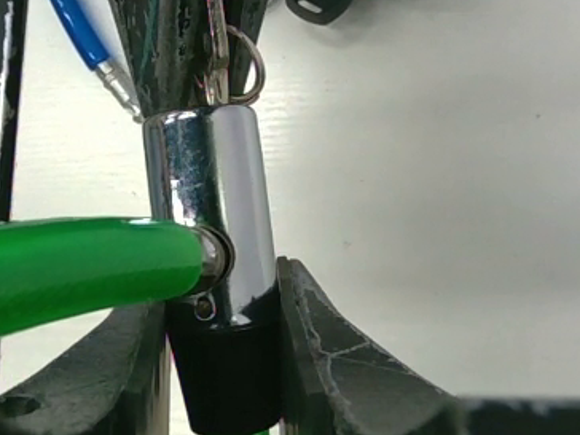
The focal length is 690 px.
Distance, the point at (96, 246) to the point at (204, 2) (cm)? Digits only. Answer: 5.7
depth from camera for the point at (451, 225)
Give it in cm. Digits only. Answer: 27.9
Which sits closer to the camera, the point at (96, 246) or the point at (475, 184), in this frame? Answer: point at (96, 246)
Give me the range from the camera to the point at (424, 85). Give it in cm. Digits only. Answer: 28.8
Q: distance between the point at (383, 56) and the point at (475, 184) (cm)? Digits only. Answer: 6.5
closer to camera: the point at (204, 2) or the point at (383, 56)? Answer: point at (204, 2)
Find out if the point at (464, 246) is farther than 50 cm from the camera Answer: no
